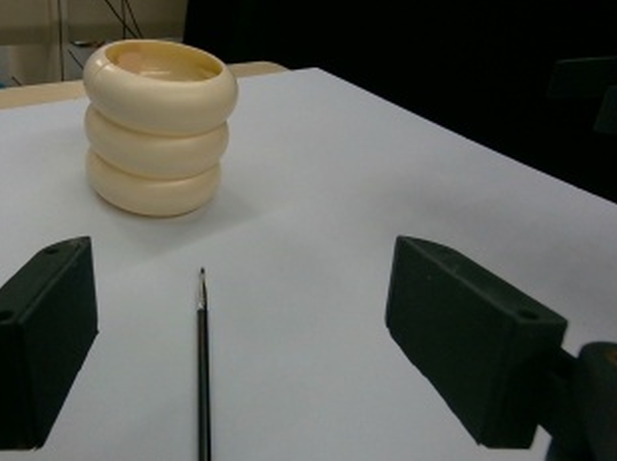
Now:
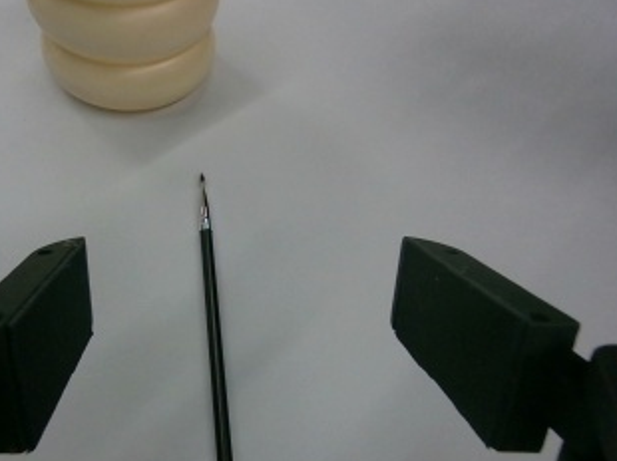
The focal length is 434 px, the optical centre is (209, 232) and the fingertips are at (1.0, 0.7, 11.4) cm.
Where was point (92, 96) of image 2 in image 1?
[120, 200]
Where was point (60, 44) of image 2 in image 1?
[101, 155]
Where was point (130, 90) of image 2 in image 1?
[151, 198]
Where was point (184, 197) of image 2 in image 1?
[186, 285]
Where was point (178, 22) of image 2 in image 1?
[195, 153]
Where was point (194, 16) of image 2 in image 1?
[208, 151]
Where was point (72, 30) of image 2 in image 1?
[113, 147]
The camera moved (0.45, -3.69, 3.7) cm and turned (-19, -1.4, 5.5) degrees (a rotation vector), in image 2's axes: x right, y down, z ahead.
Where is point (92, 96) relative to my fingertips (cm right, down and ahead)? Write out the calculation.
Match in image 1: (120, 200)
Lens distortion: small
With the camera's turn undone = (120, 200) rotated by (19, 1.4, -5.5) degrees = (114, 56)
Parallax in y = 56 − 96 = -40 px
Pixels from centre = 56 − 232 = -176 px
Depth = (focal length × move down − pixels from centre × move ahead) ÷ parallax = (434 × (-3.69) − (-176) × 3.7) ÷ (-40) = (-1601.46 − (-651.2)) ÷ (-40) = -950.26 ÷ (-40) = 23.8 cm
Right of the camera = (x − centre x) × depth ÷ focal length = (92 − 209) × 23.8 ÷ 434 = -6.4 cm
Down from the camera = (y − centre y) × depth ÷ focal length = (96 − 232) × 23.8 ÷ 434 = -7.5 cm
From the fingertips = (right, down, depth) − fingertips = (-6.4, -7.5, 23.8) − (1.0, 0.7, 11.4) = (-7.4, -8.2, 12.4) cm
Between the fingers? no
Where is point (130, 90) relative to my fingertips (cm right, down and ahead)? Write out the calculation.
Match in image 1: (151, 198)
Lens distortion: small
With the camera's turn undone = (151, 198) rotated by (19, 1.4, -5.5) degrees = (147, 50)
Parallax in y = 50 − 90 = -40 px
Pixels from centre = 50 − 232 = -182 px
Depth = (focal length × move down − pixels from centre × move ahead) ÷ parallax = (434 × (-3.69) − (-182) × 3.7) ÷ (-40) = (-1601.46 − (-673.4)) ÷ (-40) = -928.06 ÷ (-40) = 23.2 cm
Right of the camera = (x − centre x) × depth ÷ focal length = (130 − 209) × 23.2 ÷ 434 = -4.2 cm
Down from the camera = (y − centre y) × depth ÷ focal length = (90 − 232) × 23.2 ÷ 434 = -7.6 cm
From the fingertips = (right, down, depth) − fingertips = (-4.2, -7.6, 23.2) − (1.0, 0.7, 11.4) = (-5.2, -8.3, 11.8) cm
Between the fingers? no
